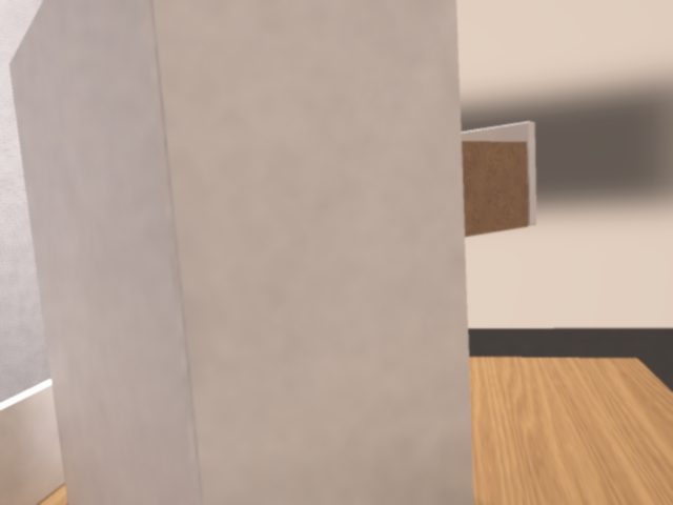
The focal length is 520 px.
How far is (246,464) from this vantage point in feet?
1.102

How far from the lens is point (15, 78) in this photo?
2.151ft

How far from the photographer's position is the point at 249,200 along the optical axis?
0.327 m

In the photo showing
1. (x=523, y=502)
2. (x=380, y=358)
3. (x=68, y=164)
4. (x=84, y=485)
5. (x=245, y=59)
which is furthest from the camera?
(x=523, y=502)

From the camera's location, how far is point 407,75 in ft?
1.328

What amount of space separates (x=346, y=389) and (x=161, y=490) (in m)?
0.150

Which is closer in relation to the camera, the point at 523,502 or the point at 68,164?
the point at 68,164

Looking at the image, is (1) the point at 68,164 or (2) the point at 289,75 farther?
(1) the point at 68,164

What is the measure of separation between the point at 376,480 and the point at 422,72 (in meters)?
0.323

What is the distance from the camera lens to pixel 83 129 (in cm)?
42.2

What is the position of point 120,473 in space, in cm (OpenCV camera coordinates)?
(-19.4, 19.8, 46.9)

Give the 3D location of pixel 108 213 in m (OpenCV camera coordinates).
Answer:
(-0.171, -0.030, 0.393)

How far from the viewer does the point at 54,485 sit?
79.1cm

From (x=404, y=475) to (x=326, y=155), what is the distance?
26.5cm

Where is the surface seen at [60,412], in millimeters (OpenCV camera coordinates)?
(-370, 215, 702)

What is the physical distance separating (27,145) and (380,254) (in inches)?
19.63

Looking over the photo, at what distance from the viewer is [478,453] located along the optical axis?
0.817 meters

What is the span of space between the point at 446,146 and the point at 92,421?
0.446 meters

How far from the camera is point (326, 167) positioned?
362mm

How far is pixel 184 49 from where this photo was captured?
296 mm

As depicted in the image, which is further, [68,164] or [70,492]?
[70,492]

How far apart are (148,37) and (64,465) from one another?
66.7 cm

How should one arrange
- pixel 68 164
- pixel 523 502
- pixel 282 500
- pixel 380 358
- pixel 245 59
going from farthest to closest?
pixel 523 502 → pixel 68 164 → pixel 380 358 → pixel 282 500 → pixel 245 59
